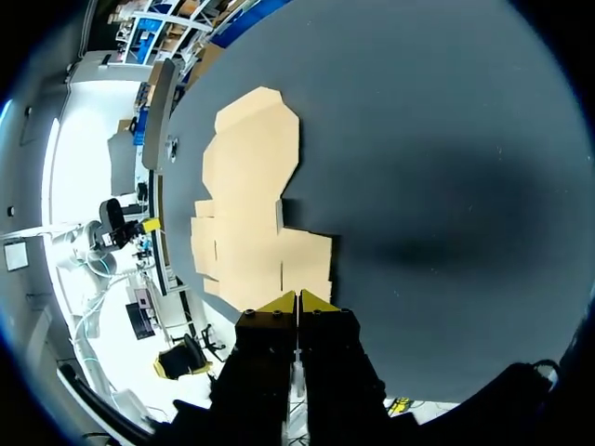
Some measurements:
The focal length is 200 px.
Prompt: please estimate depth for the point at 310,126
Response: 8.5 inches

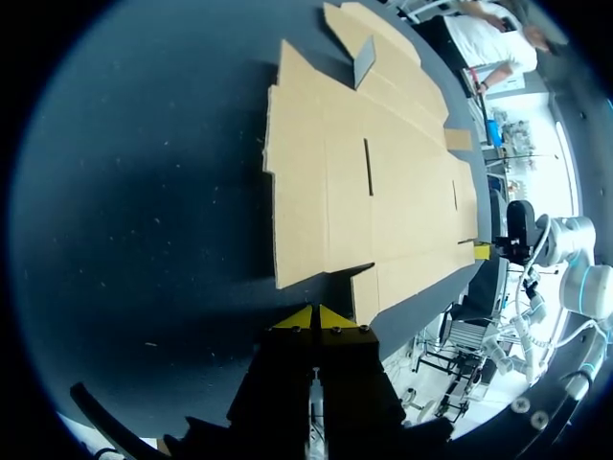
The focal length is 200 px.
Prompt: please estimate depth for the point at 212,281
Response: 3.3 inches

